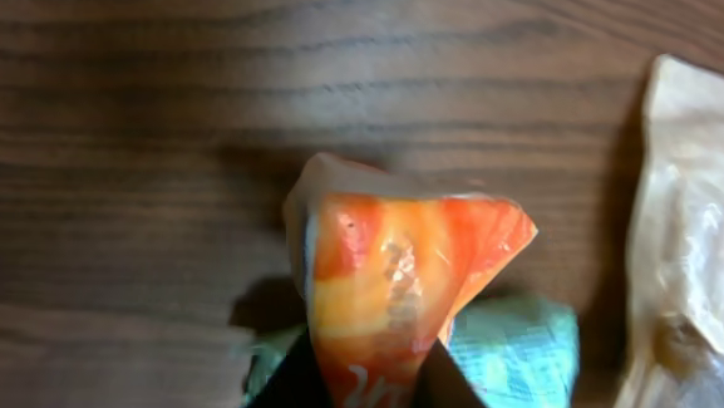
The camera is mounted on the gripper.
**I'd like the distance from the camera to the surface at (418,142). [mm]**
139 millimetres

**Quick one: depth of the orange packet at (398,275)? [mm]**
69 millimetres

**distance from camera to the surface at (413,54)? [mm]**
131 millimetres

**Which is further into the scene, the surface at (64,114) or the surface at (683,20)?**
the surface at (683,20)

